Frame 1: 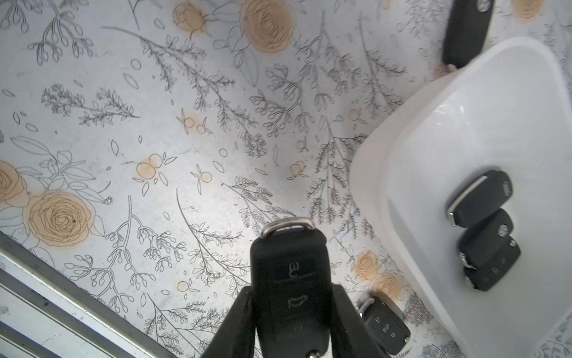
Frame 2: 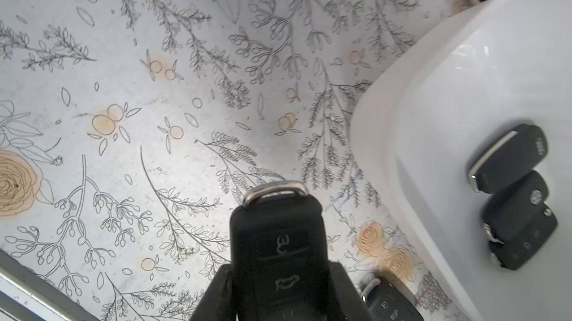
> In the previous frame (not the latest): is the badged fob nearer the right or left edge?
Right.
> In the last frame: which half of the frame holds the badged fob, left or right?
Right.
